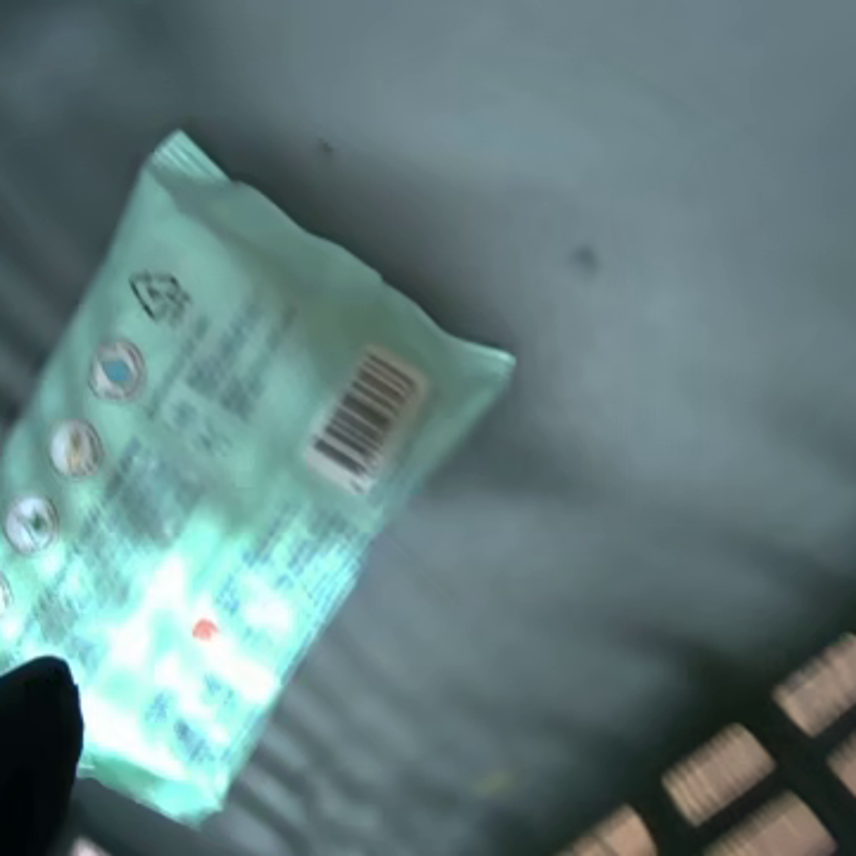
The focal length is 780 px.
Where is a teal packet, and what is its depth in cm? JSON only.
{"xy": [260, 395], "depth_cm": 16.1}
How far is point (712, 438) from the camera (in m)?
0.19
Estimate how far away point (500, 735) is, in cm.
20.3
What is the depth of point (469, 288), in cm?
17.5
